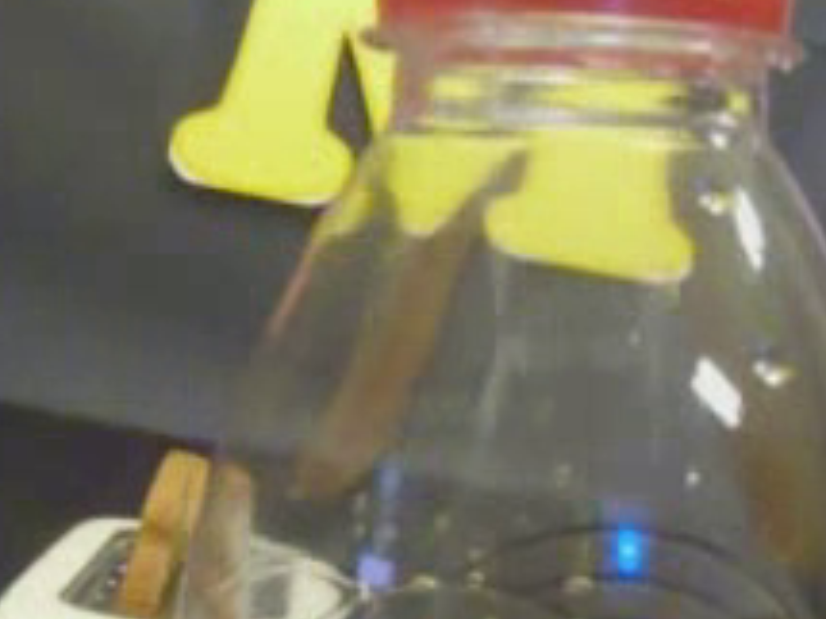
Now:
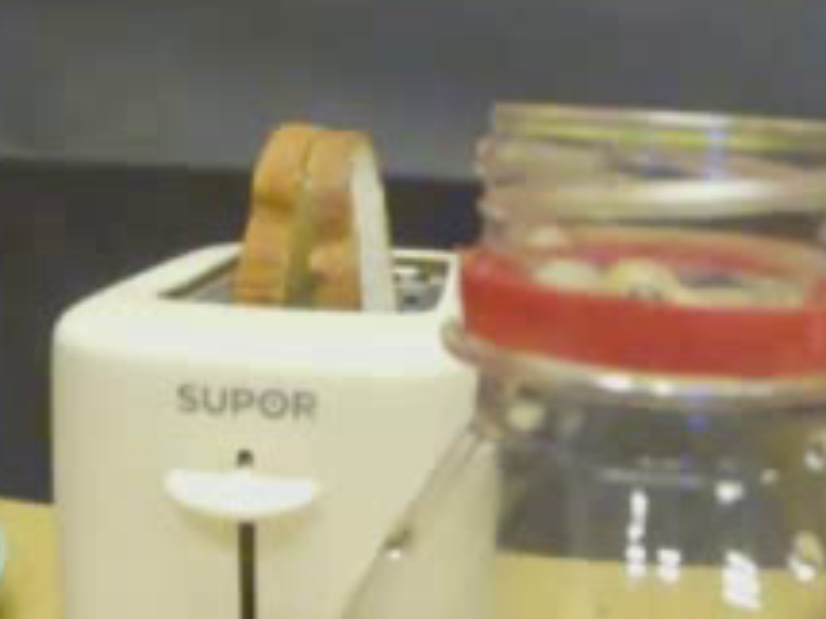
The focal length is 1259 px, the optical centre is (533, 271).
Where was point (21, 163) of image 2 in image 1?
out of view
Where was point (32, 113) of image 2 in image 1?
out of view
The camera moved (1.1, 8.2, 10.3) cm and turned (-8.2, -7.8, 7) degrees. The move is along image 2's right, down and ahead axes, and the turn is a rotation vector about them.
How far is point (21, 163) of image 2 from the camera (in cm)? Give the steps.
Same point in image 1: out of view, so can't triangulate
Depth by eye ≈ 65.5 cm
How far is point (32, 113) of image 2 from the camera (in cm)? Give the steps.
Same point in image 1: out of view, so can't triangulate
Depth by eye ≈ 65.4 cm
